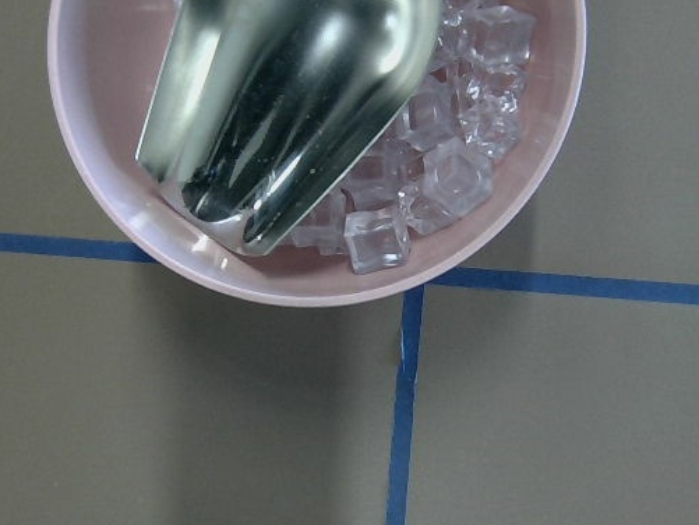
Query: I'm wondering how far the pink bowl near (530,147) is from the spot at (152,116). Roughly is fine. Write numbers in words.
Result: one hundred fifty-four millimetres
Query: Checking: how far is the spot at (247,245) from my camera right now? Roughly is fine. Write numbers in words.
Result: two hundred seventy-six millimetres
Query: Distance of the spot at (353,94) relative to the spot at (655,94)? Roughly is fine. Write numbers in words.
Result: one hundred sixty-nine millimetres
Query: The spot at (191,461) nearer to the lens than the pink bowl near (530,147)?
Result: no
Query: Depth check: which is nearer the camera, the spot at (655,94) or the spot at (353,94)?
Result: the spot at (353,94)
Query: Is the spot at (395,393) less than 200 millimetres from the camera?
Result: no
Query: How far is the spot at (191,461) from the spot at (395,393)? Roughly is fine. Write numbers in words.
Result: one hundred twelve millimetres
Query: Depth of the spot at (190,453) from the viewer? Roughly is fine. Write numbers in words.
Result: three hundred thirty-six millimetres
